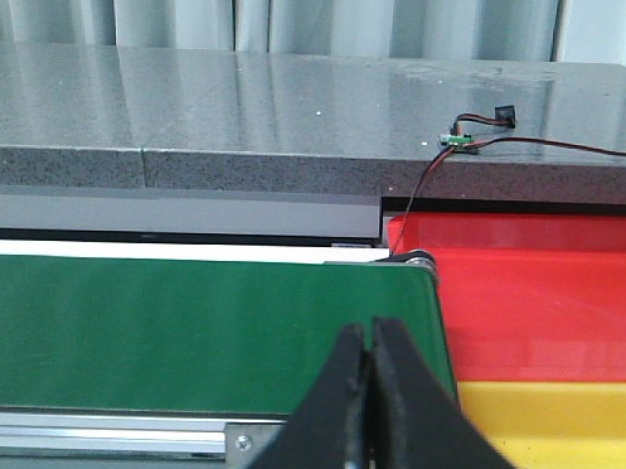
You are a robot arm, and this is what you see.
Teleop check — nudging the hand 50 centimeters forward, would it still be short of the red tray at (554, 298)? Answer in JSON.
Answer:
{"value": false}
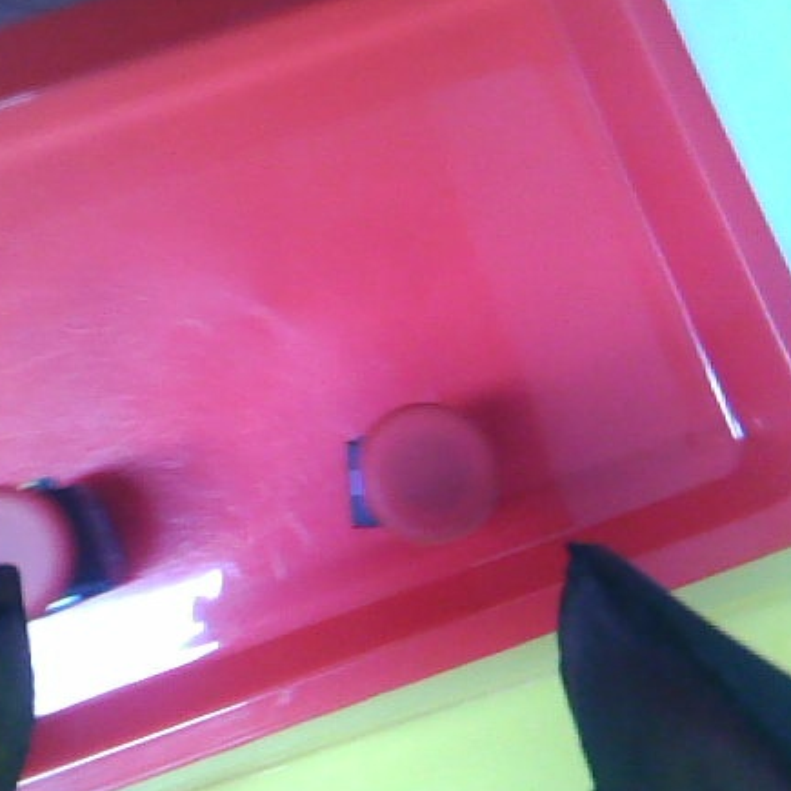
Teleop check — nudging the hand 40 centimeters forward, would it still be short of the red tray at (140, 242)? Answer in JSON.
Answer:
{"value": false}
